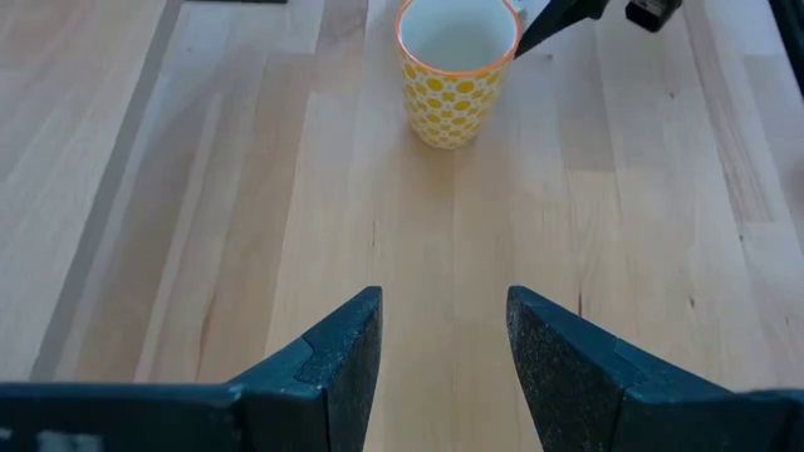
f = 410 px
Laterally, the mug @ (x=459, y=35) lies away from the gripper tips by 3.1 centimetres to the right.
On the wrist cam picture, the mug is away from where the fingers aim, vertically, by 9.0 centimetres up.
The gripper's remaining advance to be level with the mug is 25.5 centimetres.
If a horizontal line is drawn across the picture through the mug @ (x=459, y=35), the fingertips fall below it.
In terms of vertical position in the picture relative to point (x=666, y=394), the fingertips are further up.
